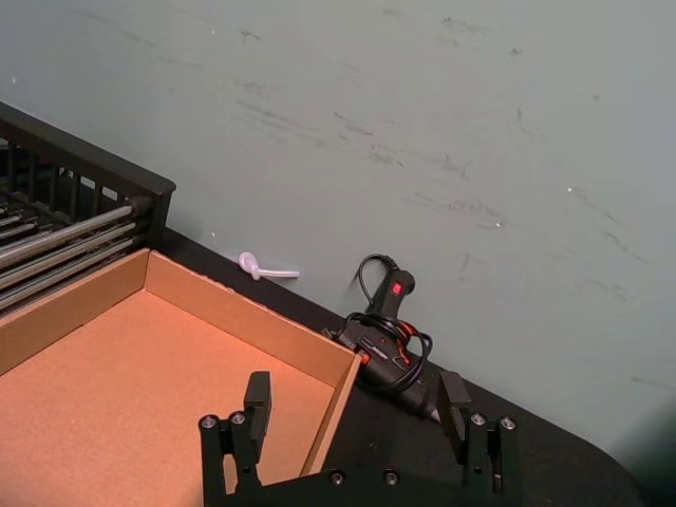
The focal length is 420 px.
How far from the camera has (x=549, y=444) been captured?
1.248 feet

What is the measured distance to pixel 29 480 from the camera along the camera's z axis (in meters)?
0.210

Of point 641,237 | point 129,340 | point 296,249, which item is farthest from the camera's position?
point 296,249

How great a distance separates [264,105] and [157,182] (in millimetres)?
124

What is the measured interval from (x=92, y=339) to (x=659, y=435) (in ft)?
1.655

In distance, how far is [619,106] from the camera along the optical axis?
315 mm

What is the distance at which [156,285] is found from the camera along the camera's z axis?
14.12 inches

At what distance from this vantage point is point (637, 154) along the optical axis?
322 millimetres

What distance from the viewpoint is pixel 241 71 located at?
0.391m

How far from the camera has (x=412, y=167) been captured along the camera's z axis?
37.6 centimetres

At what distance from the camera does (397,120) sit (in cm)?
36.6

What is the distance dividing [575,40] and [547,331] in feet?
0.809

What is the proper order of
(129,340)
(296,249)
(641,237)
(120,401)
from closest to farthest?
1. (120,401)
2. (129,340)
3. (641,237)
4. (296,249)

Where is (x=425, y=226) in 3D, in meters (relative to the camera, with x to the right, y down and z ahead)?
(0.079, -0.031, 0.391)

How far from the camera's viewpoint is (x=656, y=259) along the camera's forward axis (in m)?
0.343

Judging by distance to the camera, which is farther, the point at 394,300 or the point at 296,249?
the point at 296,249

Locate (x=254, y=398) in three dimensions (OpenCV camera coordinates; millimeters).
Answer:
(-34, 55, 163)

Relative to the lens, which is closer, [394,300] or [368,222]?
[394,300]

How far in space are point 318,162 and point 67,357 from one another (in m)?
0.258

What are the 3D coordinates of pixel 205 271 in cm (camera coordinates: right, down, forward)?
(-13.8, 1.3, 42.3)

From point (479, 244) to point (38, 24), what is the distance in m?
0.510

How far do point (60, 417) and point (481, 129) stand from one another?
1.194 ft

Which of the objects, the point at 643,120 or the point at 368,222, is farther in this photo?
the point at 368,222
